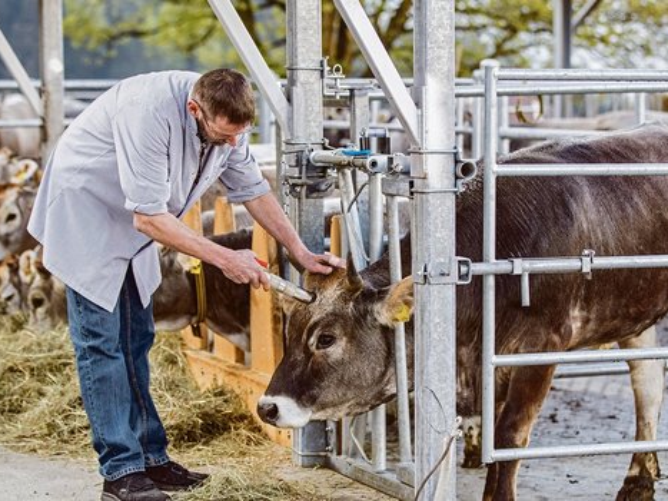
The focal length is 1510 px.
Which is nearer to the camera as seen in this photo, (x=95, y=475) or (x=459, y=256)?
(x=459, y=256)

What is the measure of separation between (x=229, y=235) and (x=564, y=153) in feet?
7.49

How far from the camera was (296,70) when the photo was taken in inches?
236

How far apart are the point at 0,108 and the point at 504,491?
14.8 m

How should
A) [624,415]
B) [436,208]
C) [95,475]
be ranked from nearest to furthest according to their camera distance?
[436,208] < [95,475] < [624,415]

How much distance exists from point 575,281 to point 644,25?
23.1m

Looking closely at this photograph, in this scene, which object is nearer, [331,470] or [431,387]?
[431,387]

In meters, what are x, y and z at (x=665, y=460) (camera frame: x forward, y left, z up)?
(6.55, -1.45, -0.91)

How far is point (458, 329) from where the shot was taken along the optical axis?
5.09 meters

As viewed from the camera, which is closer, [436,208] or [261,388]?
[436,208]

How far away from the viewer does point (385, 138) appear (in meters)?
5.61

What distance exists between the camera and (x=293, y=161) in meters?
5.95

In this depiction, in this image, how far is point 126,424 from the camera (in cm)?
541

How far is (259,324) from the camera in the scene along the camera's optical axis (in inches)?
264

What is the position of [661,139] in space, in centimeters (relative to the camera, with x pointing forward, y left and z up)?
(600, -131, 44)

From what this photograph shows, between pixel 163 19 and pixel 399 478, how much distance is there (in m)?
24.0

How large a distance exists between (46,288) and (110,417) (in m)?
3.63

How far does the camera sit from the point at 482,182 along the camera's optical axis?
17.3ft

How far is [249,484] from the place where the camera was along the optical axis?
216 inches

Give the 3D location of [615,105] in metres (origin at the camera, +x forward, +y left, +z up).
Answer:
(19.47, -3.65, 1.88)

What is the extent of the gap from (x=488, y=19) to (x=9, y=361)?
1964 centimetres

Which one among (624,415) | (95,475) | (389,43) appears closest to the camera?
(95,475)

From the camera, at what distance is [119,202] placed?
5331mm
